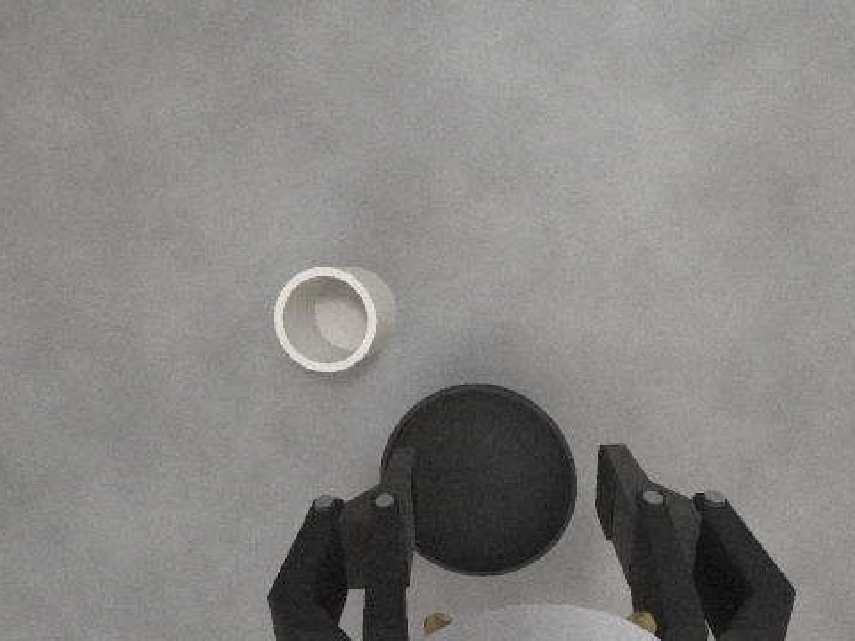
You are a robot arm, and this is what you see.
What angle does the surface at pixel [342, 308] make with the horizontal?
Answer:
0°
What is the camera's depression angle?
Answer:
78°
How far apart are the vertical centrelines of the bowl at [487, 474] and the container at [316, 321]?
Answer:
9.4 centimetres
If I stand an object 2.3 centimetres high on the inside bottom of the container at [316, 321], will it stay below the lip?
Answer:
yes
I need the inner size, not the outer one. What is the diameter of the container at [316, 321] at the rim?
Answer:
3.7 centimetres
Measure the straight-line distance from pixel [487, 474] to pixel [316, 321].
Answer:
11.1 centimetres
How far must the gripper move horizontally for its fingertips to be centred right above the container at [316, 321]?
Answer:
8.9 centimetres
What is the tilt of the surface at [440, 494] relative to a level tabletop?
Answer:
34°
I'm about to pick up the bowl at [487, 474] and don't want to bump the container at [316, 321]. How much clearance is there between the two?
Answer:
3.0 centimetres
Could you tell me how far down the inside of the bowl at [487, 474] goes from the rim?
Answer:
2.9 centimetres
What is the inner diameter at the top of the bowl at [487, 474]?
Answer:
8.0 centimetres
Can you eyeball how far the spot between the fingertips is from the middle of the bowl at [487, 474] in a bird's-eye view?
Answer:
3.1 centimetres
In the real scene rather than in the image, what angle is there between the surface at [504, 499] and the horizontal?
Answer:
29°
